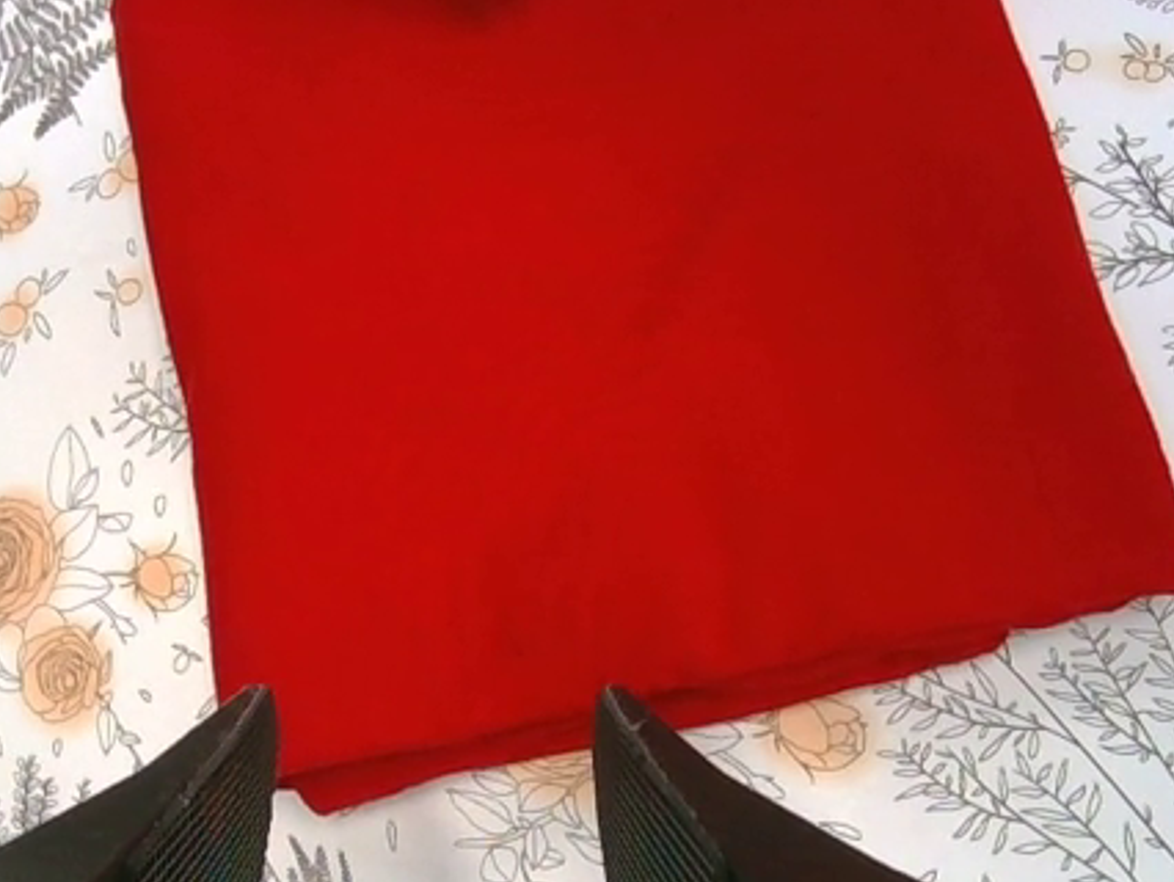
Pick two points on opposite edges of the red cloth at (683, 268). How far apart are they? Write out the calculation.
Real size ≈ 20.8 cm
Edge pixels: (183, 382), (1062, 182)
Apparent size = √((1062 - 183)² + (382 - 182)²) = 901 px
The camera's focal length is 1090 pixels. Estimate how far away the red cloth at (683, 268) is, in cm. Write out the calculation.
Distance = focal length × real size / apparent size = 1090 × 20.8 / 901 = 25.2 cm
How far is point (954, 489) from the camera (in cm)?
22.3
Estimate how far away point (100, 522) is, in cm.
30.7
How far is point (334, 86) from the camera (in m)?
0.276
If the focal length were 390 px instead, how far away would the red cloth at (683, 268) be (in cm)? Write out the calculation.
Distance = focal length × real size / apparent size = 390 × 20.8 / 901 = 9.0 cm
